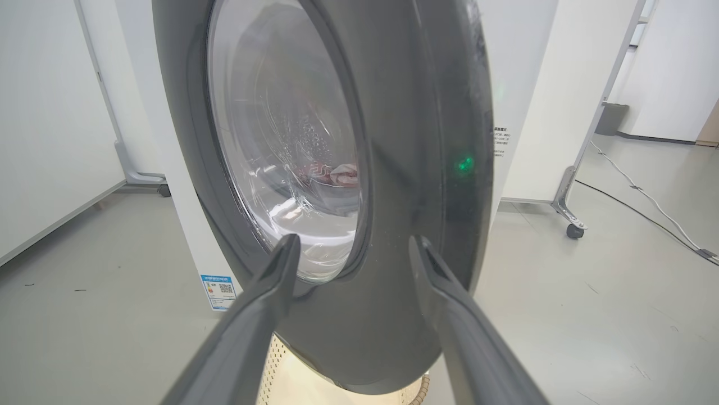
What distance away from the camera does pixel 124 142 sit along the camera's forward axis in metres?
1.063

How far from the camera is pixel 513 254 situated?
91.9 centimetres

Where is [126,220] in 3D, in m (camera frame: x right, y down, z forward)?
(-0.864, 0.014, 0.989)

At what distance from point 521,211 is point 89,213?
5.764 ft

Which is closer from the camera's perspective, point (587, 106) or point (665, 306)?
point (665, 306)

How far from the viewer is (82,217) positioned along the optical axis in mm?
993

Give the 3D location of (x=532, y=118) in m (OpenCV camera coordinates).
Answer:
(0.599, -0.342, 0.943)

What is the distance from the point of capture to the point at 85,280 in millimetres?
724

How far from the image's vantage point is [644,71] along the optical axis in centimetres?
230.4

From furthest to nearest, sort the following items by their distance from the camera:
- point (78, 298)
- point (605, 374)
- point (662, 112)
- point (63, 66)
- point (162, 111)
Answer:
point (662, 112) → point (63, 66) → point (78, 298) → point (605, 374) → point (162, 111)

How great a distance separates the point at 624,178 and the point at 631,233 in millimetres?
817

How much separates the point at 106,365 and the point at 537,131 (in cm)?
137.0

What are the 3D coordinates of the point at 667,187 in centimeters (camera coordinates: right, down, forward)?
(180.5, -17.1, 152.6)

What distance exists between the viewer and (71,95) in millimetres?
837

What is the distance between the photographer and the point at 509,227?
1.070 meters

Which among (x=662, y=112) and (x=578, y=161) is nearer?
(x=578, y=161)

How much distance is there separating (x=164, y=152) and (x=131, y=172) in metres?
0.934

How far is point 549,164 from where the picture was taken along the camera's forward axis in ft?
3.389

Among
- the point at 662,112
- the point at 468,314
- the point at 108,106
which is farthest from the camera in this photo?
the point at 662,112

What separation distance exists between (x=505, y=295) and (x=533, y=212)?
2.005ft

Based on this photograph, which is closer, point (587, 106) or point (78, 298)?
point (78, 298)

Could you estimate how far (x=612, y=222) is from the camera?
1.141 meters

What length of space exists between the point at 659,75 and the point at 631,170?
1.406 meters
